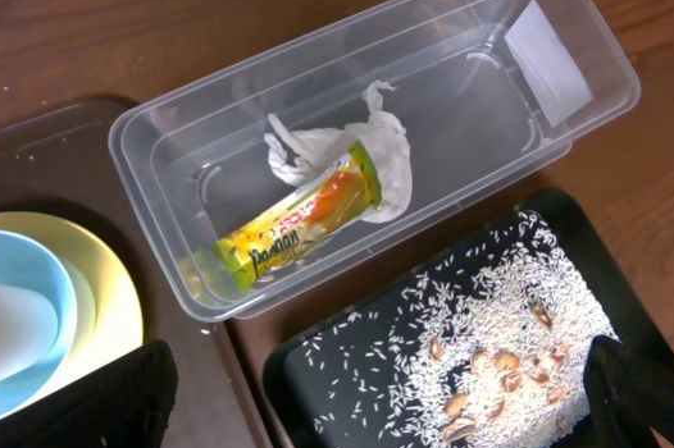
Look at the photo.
Prompt: remaining TCP advance to the white tissue scrap at (379, 133)? Round it. Answer in a sentence.
Response: The white tissue scrap at (379, 133) lies ahead of the gripper tips, along the gripper axis, by 24 cm.

Prompt: remaining TCP advance to the cup at (0, 355)? Round it. Answer in a sentence.
Response: The cup at (0, 355) lies ahead of the gripper tips, along the gripper axis, by 10 cm.

Prompt: remaining TCP advance to the blue bowl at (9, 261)? Round it. Answer in a sentence.
Response: The blue bowl lies ahead of the gripper tips, along the gripper axis, by 16 cm.

Prompt: Should you shift left or right to be lined up with the blue bowl? Answer in a sentence.
Response: Measured against the claw, the blue bowl lies left.

